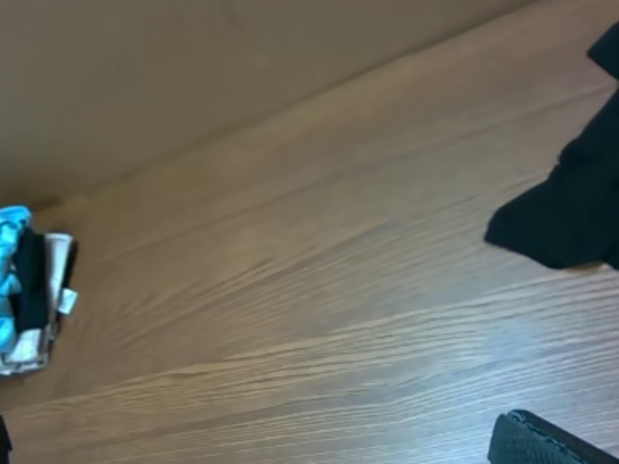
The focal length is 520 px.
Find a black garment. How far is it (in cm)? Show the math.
Location: (27, 302)
Endpoints: (26, 229), (30, 328)
Size in the image = sqrt((30 - 26)^2 + (328 - 229)^2) = 99 px
True size ≈ 15.4 cm
Depth = focal length * true size / size in the image = 520 * 15.4 / 99 = 80.9 cm
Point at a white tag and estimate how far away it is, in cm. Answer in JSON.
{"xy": [67, 299], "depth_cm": 83.5}
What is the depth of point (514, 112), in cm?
62.2
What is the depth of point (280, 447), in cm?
57.6
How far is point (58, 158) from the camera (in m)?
0.850
